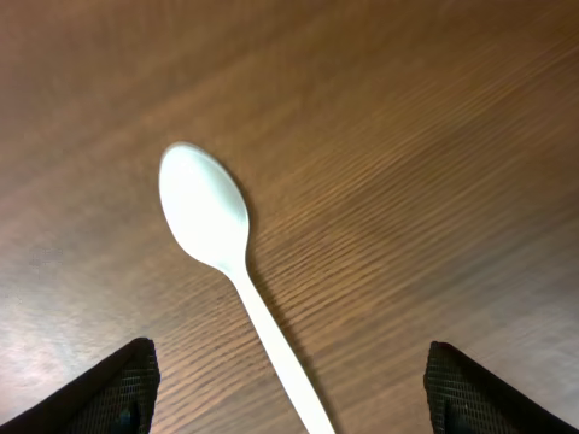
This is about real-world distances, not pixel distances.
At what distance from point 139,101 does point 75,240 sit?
77 mm

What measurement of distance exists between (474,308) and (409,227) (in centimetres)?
4.9

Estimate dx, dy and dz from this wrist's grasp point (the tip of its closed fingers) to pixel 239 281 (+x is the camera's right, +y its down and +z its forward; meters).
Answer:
(-0.024, -0.003, 0.094)

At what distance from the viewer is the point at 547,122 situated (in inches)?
7.29

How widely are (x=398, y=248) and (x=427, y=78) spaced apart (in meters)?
0.084

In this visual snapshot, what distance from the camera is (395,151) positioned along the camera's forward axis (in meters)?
0.189

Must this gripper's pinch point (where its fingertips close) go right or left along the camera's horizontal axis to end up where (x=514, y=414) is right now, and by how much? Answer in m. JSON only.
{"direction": "right", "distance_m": 0.035}

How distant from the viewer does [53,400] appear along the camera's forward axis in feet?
0.209

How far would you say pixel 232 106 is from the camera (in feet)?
0.636

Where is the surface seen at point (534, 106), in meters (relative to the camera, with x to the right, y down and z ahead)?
(0.118, -0.053, 0.186)

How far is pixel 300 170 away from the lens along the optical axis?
19.1cm

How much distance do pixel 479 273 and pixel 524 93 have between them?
89 millimetres

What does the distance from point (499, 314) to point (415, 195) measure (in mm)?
68

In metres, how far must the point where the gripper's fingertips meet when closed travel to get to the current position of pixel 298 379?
0.101

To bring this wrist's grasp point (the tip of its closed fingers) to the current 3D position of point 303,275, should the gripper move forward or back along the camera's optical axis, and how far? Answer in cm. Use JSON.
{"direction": "forward", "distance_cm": 9.4}

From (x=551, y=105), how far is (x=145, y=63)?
7.89 inches

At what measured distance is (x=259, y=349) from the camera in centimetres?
18.9

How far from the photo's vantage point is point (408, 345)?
0.608 ft

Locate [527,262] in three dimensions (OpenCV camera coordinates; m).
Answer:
(0.113, 0.021, 0.184)

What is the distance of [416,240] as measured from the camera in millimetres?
187

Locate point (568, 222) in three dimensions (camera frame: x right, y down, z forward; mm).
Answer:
(132, 3, 183)

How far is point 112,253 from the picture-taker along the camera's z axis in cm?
19.5
